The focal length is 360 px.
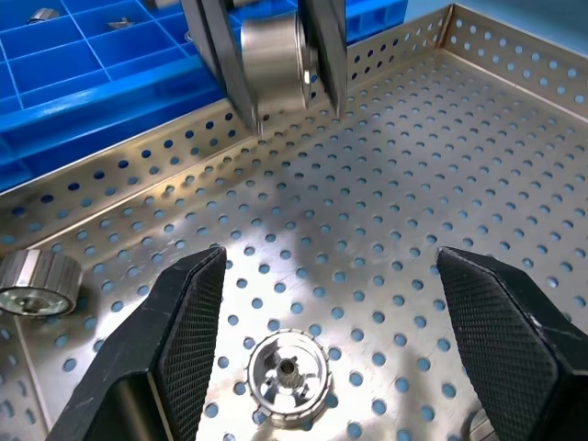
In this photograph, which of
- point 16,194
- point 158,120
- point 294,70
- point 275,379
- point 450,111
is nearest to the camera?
point 294,70

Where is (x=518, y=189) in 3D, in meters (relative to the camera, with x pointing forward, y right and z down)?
(0.240, 0.156, -0.020)

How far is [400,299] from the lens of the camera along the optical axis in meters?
0.196

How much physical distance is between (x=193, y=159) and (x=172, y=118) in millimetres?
29

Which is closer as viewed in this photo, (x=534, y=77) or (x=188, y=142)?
(x=188, y=142)

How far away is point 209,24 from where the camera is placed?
0.135 meters

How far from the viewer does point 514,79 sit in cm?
30.9

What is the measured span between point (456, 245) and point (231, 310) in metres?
0.137

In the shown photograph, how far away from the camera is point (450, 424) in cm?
16.0

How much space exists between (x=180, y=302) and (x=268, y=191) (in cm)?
17.2

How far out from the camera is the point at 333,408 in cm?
16.5

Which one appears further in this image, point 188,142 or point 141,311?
point 188,142

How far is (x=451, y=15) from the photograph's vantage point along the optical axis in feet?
1.066

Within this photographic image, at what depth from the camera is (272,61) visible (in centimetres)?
12.2

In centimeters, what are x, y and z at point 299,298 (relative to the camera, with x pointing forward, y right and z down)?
(19.7, 0.7, 4.3)

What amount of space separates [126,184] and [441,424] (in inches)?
8.54

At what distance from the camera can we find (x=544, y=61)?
28.6 cm

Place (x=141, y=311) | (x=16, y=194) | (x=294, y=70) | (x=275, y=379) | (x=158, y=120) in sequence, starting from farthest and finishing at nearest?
(x=158, y=120) > (x=16, y=194) > (x=275, y=379) > (x=294, y=70) > (x=141, y=311)

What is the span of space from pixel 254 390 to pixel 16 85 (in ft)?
0.979

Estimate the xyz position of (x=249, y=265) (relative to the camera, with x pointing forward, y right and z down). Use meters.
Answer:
(0.208, -0.021, 0.027)

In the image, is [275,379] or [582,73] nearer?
[275,379]

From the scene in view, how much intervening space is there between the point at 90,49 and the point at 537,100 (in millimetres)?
376

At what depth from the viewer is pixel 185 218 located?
8.95 inches
